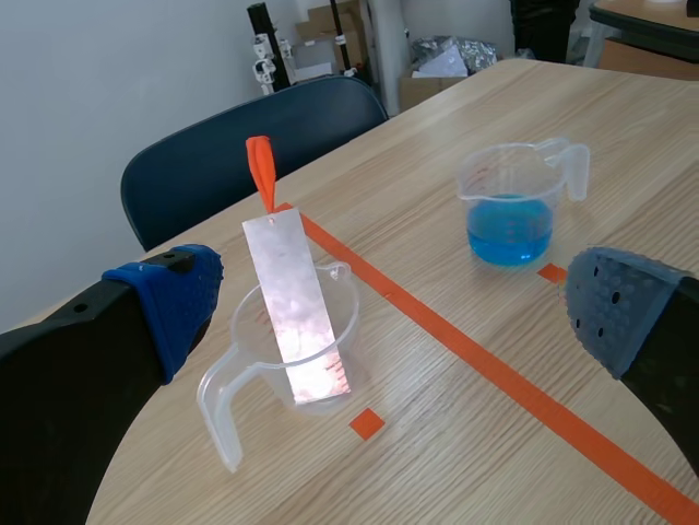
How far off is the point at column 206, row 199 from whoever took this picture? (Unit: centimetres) 65.3 centimeters.
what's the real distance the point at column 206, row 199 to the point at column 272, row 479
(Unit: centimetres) 46.3 centimeters.
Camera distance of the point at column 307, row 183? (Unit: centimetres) 60.7 centimeters.
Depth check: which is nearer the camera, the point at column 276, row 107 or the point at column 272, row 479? The point at column 272, row 479.
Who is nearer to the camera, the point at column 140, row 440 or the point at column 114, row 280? The point at column 114, row 280.
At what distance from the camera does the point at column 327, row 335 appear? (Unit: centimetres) 33.3 centimeters.
